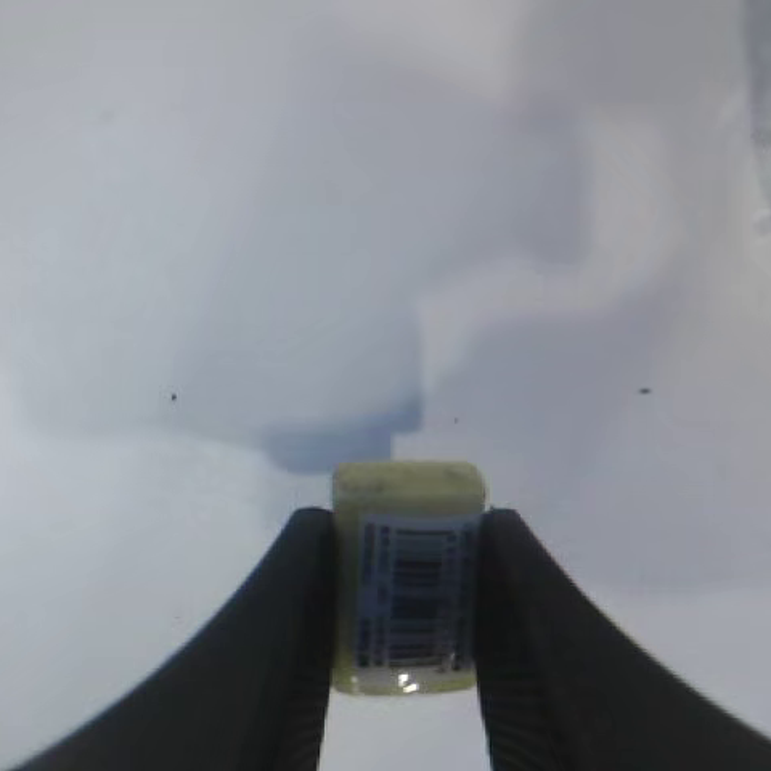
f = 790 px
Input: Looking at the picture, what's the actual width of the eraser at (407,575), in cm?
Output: I'd say 1.9 centimeters.
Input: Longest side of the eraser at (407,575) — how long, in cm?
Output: Approximately 3.3 centimeters.
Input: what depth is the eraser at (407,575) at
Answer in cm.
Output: Roughly 10.8 centimeters.
